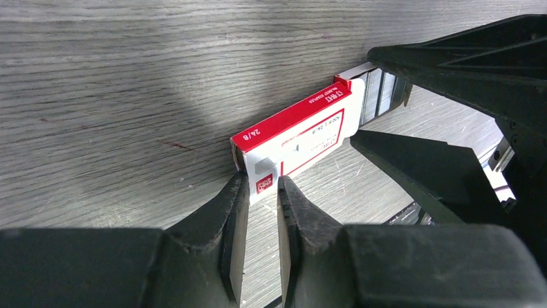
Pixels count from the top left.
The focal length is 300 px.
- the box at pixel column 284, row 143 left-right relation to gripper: Right
